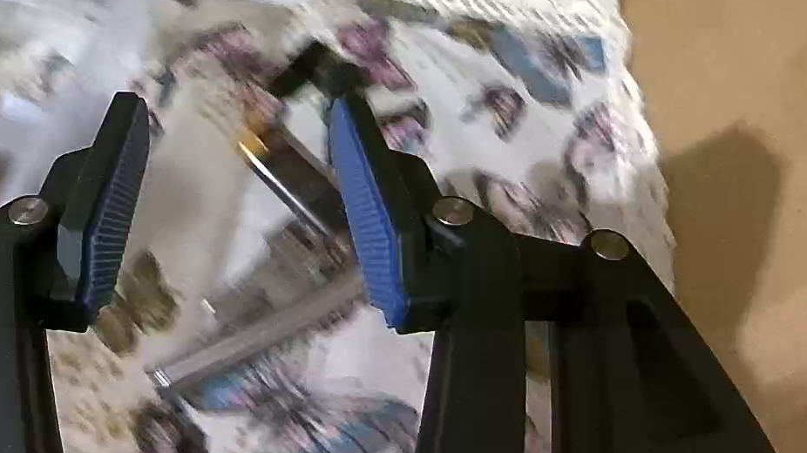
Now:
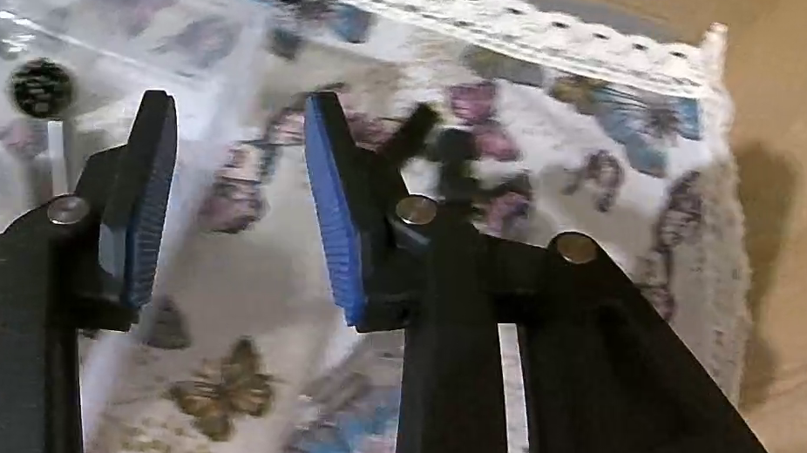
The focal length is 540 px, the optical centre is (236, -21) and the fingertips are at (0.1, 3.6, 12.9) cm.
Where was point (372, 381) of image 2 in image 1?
[269, 295]
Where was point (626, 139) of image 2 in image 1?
[526, 73]
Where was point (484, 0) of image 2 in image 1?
out of view
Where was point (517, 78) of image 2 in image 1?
[410, 19]
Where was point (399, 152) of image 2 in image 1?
[290, 84]
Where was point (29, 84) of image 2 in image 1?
out of view
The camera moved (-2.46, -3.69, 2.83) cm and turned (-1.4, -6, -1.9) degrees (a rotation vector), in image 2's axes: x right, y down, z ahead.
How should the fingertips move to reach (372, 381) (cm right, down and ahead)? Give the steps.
In image 1: (269, 295)
Lens distortion: too large to triangulate
Depth: about 17.3 cm
Right of the camera: about 5.6 cm
Down from the camera: about 16.7 cm
Offset = (right, down, depth) - fingertips = (5.6, 16.7, 17.3) - (0.1, 3.6, 12.9) = (5.5, 13.1, 4.4) cm
Is that point where the fingertips would close? no
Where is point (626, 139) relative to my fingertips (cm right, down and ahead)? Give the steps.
In image 1: (526, 73)
Lens distortion: too large to triangulate
Depth: about 24.7 cm
Right of the camera: about 23.1 cm
Down from the camera: about 9.5 cm
Offset = (right, down, depth) - fingertips = (23.1, 9.5, 24.7) - (0.1, 3.6, 12.9) = (23.0, 5.9, 11.8) cm
Is that point where the fingertips would close? no
